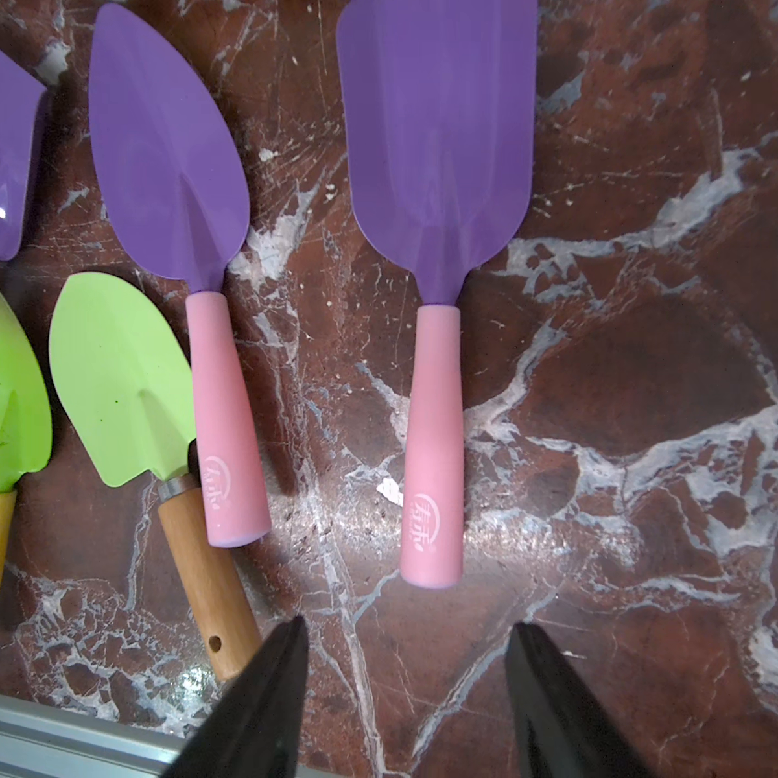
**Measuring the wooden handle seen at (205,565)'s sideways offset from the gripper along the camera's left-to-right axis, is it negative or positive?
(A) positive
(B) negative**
B

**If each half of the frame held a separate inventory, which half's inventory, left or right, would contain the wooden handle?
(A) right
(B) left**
B

